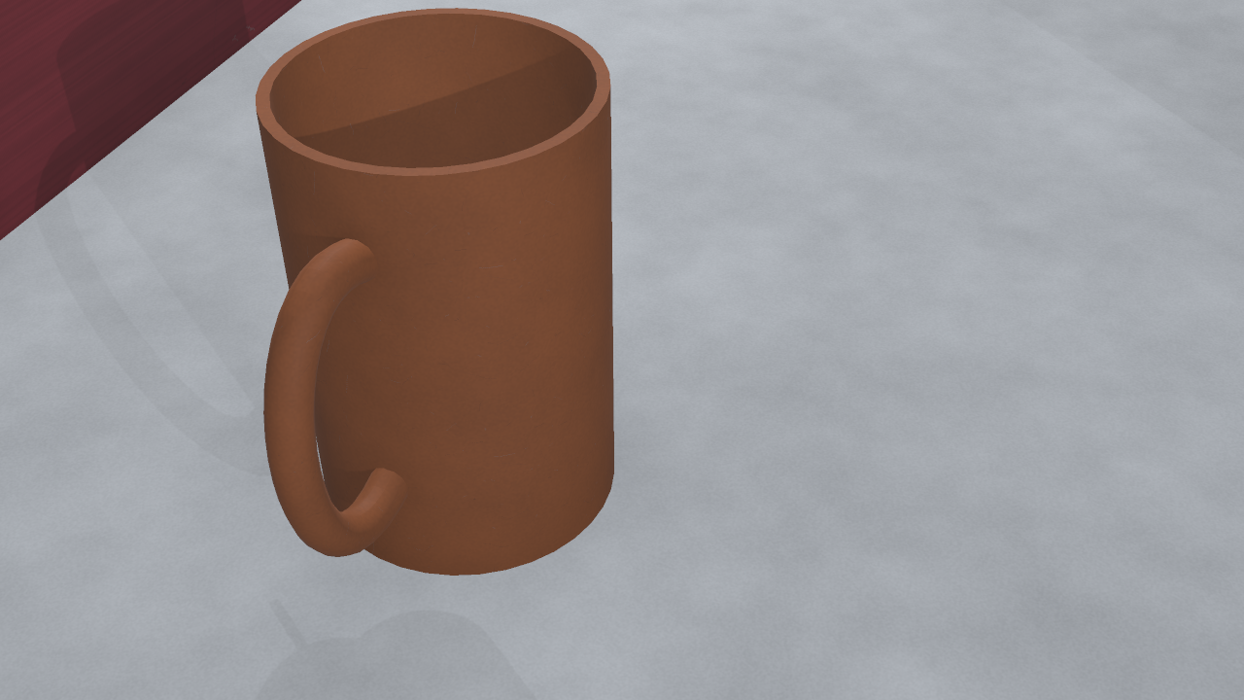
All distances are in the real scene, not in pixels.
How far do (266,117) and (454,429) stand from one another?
0.261 feet

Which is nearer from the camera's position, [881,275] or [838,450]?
[838,450]

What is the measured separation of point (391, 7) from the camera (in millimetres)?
606

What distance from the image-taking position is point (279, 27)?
23.26 inches

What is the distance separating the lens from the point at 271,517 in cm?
36.6

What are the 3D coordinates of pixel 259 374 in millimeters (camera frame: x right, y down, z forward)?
(-105, 7, 411)

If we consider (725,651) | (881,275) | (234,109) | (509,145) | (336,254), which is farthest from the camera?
(234,109)

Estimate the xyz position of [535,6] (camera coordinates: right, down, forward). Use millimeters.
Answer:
(-37, -147, 606)

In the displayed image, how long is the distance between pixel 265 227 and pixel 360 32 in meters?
0.155

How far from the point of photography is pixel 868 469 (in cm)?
37.9

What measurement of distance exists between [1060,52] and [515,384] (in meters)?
0.348

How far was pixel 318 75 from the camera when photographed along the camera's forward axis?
0.329m

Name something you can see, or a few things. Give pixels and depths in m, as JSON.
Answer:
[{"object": "mug", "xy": [441, 288], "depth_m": 0.296}]

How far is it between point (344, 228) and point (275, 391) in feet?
0.122

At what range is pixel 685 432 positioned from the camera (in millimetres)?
391

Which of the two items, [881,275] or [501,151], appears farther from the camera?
[881,275]

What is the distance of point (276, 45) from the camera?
578 millimetres

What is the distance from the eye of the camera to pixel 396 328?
30.3cm
